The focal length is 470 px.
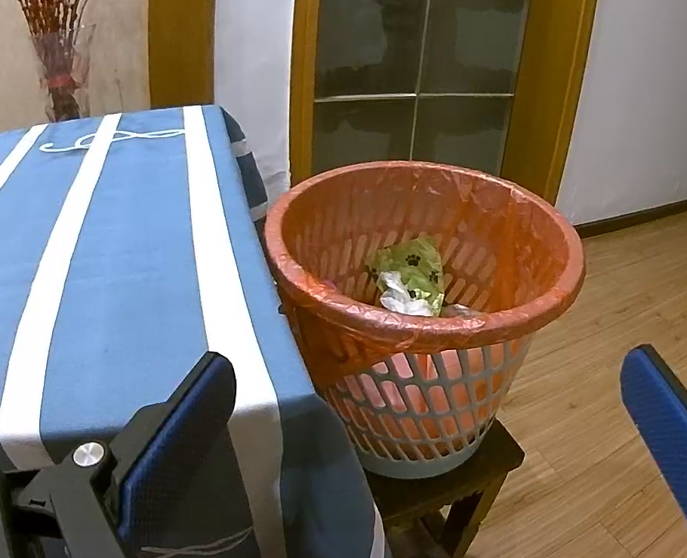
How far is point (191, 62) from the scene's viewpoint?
976mm

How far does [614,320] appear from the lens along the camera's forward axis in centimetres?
141.2

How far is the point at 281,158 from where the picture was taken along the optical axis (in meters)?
1.211

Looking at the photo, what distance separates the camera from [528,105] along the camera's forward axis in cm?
157.8

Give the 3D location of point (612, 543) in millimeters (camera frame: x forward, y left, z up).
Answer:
(782, -546, -612)

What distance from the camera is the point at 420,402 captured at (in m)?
0.369

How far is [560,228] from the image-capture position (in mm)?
395

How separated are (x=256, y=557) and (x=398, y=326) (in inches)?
7.88

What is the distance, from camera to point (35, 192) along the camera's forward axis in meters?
0.408

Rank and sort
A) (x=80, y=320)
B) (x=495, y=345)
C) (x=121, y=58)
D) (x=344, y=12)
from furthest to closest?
(x=344, y=12), (x=121, y=58), (x=495, y=345), (x=80, y=320)

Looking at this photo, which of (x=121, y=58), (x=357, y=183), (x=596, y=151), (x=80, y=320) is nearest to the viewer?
(x=80, y=320)

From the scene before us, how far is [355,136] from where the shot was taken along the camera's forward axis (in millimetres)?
1562

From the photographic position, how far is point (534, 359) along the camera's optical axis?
4.196ft

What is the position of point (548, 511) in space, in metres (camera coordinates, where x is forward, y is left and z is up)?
(0.880, -0.425, -0.539)

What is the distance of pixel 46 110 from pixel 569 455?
1339mm

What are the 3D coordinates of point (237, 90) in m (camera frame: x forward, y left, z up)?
(1.065, 0.276, 0.452)

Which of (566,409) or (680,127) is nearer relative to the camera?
(566,409)

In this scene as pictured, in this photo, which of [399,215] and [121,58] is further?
[121,58]

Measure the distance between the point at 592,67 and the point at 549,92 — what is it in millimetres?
196

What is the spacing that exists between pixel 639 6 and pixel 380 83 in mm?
1075

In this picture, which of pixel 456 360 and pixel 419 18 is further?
pixel 419 18

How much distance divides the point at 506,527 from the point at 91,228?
941mm

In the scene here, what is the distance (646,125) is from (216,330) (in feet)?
6.794
